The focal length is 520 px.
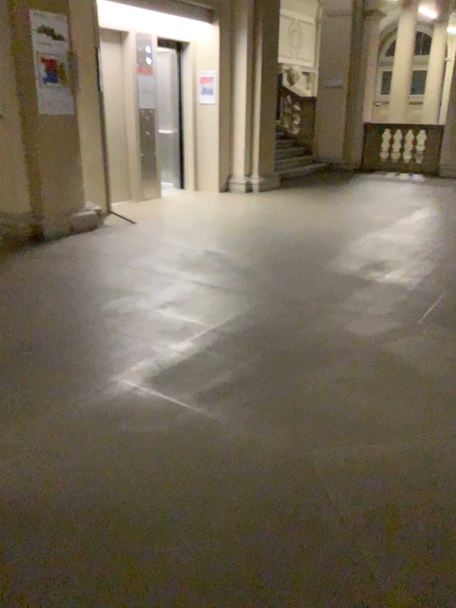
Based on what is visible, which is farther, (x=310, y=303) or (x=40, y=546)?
(x=310, y=303)

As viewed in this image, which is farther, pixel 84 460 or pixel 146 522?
pixel 84 460

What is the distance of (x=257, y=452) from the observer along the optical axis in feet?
6.62

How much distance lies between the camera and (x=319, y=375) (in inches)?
102

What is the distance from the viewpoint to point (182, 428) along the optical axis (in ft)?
7.08

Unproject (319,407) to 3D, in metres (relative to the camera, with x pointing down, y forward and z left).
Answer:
(0.46, 2.32, -0.41)

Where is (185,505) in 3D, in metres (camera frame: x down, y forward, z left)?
(0.68, 1.74, 0.14)

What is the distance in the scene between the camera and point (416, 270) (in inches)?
170

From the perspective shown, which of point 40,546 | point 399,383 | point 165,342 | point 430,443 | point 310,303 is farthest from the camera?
point 310,303

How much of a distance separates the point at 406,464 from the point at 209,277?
2.41m

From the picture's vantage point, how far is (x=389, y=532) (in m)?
1.65

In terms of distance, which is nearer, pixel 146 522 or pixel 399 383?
pixel 146 522

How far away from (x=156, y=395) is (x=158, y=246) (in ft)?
9.02

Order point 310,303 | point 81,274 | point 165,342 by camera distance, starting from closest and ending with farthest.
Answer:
point 165,342 → point 310,303 → point 81,274

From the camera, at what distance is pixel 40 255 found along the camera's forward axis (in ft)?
15.4

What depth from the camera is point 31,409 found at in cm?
228

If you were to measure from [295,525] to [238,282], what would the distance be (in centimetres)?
246

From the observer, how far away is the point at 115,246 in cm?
497

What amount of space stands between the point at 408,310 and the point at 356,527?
2.06m

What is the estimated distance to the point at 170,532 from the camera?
1635 millimetres

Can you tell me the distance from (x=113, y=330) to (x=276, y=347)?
38.6 inches

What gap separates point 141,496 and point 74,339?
139 cm

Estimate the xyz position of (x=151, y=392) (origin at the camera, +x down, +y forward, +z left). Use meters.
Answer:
(0.42, 2.43, 0.36)
